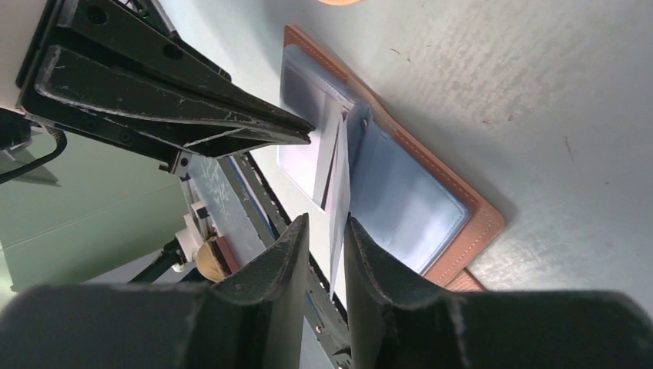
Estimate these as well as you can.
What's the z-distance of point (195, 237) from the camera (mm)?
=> ~1075 millimetres
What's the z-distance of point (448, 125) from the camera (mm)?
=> ~130 millimetres
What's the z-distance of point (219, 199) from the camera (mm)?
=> ~633 millimetres
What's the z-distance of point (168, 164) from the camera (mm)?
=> ~216 millimetres
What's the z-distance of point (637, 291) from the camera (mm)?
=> ~96 millimetres
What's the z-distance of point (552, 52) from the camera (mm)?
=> ~91 millimetres
